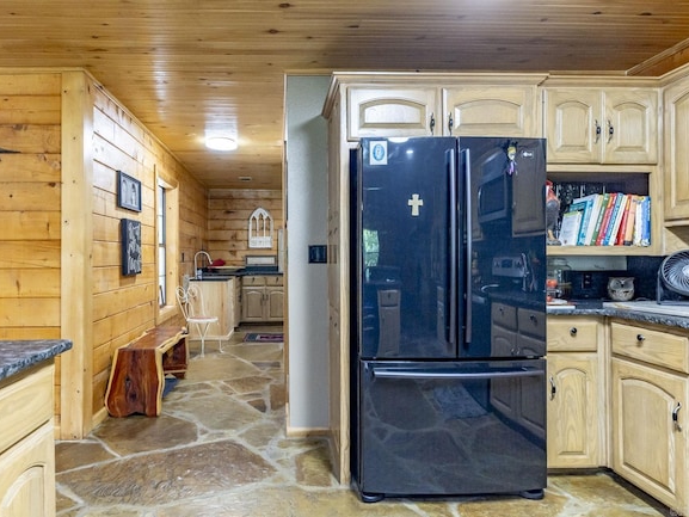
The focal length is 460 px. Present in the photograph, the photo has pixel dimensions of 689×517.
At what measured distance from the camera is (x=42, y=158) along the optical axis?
2.82m

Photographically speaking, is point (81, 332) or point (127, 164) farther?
point (127, 164)

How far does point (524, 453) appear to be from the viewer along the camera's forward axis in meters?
2.10

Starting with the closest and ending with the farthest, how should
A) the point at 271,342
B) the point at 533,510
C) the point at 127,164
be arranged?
the point at 533,510 < the point at 127,164 < the point at 271,342

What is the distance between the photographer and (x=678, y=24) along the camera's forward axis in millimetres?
2331

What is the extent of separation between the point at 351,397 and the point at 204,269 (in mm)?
5610

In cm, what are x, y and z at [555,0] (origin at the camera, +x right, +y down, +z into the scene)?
(96, -117, 209)

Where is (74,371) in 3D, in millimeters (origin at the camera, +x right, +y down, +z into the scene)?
(-1665, 700, 2806)

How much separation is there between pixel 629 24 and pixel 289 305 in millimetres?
2368

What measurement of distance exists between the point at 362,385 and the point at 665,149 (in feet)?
6.55

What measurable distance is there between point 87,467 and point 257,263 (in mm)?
5470

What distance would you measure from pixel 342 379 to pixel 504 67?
2127 mm

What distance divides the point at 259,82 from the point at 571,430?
2780 mm

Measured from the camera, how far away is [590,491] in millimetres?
2199

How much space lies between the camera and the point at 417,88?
2259 mm

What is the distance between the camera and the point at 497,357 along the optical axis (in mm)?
2108

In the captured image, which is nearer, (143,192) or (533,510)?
(533,510)

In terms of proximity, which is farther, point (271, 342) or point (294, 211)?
point (271, 342)

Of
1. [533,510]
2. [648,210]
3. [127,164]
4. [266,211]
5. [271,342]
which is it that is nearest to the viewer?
[533,510]

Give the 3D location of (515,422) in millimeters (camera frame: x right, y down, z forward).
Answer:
(774, 742, 2091)

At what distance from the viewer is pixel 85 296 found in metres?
2.83

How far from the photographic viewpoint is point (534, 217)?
2.11 metres

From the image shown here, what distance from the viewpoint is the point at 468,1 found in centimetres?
211
